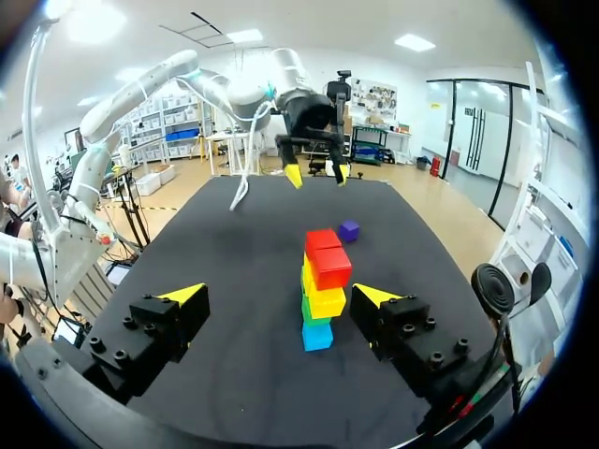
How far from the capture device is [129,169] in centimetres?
101.1

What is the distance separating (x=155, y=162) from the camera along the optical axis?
4053 millimetres

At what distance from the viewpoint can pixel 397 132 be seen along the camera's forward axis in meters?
3.694

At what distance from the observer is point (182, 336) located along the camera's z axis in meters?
0.068

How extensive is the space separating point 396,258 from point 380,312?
1.059 ft

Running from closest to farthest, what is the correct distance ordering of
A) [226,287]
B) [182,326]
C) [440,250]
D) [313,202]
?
[182,326] → [226,287] → [440,250] → [313,202]

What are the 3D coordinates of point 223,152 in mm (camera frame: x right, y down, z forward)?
(-1345, -1396, 3883)

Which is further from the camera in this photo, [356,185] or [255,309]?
[356,185]

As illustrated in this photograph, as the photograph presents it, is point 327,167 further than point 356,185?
Yes

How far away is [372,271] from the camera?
0.314 meters

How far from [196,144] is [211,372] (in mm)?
4721

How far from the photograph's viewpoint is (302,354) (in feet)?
0.647

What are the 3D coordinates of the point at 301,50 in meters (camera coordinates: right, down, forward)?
(0.326, -3.657, 3.141)

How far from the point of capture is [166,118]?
3.669 meters

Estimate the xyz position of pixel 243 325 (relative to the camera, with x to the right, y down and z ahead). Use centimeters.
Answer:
(-5.7, 14.3, 23.0)

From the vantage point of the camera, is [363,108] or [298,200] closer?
[298,200]

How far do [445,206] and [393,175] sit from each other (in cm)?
120.0

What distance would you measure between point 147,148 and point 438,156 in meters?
7.078

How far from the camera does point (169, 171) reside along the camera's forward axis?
2890mm

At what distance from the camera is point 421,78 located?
10.020 feet

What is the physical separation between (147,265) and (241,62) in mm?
4685

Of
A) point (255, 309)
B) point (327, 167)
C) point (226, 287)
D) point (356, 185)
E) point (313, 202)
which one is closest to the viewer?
point (255, 309)

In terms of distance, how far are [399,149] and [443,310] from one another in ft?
16.003
